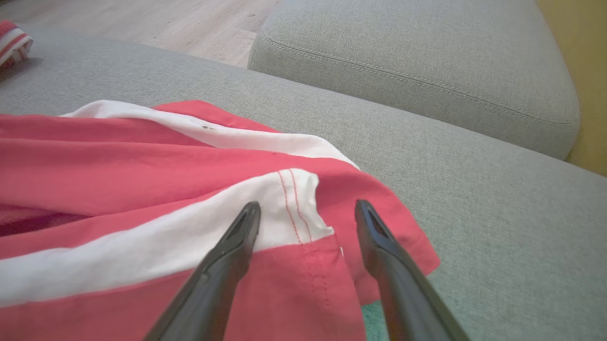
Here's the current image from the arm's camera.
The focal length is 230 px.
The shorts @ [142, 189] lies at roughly 12.8 centimeters from the camera.
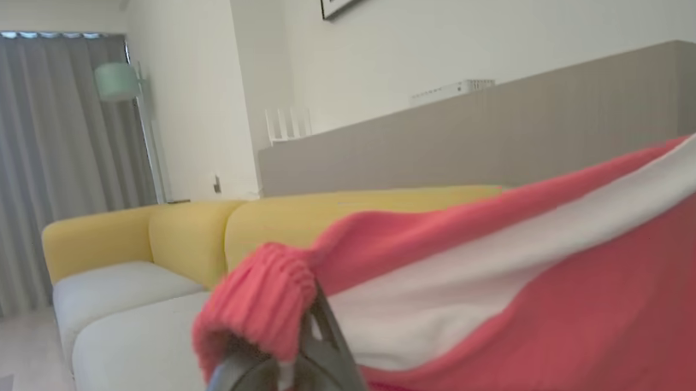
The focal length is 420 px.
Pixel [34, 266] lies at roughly 278.1 centimeters from the camera.
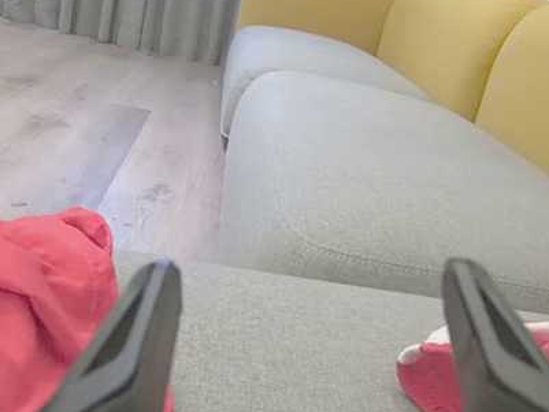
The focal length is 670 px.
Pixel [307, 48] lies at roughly 216.4 centimeters from the camera.
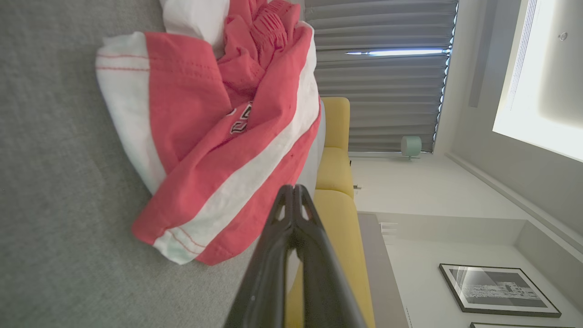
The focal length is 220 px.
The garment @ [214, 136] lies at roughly 12.3 centimeters from the camera.
